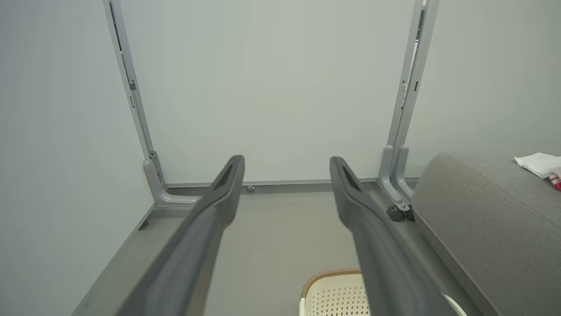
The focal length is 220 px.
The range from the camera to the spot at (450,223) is 55.2 centimetres.
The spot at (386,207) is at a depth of 85.7 centimetres.
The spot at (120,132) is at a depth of 61.3 centimetres.
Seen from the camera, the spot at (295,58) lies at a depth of 73.5 centimetres.
